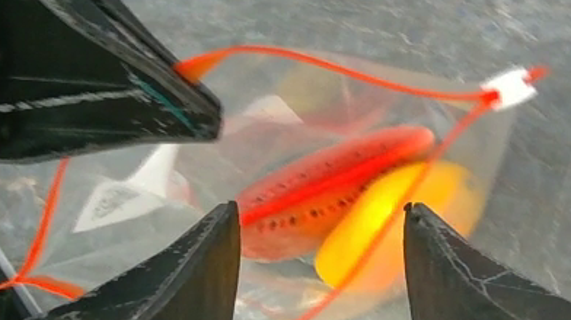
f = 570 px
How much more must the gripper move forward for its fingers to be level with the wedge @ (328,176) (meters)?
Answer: 0.132 m forward.
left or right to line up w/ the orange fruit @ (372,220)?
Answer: Right, that's it.
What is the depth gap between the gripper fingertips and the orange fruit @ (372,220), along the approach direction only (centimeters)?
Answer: 9.7 cm in the pointing direction.
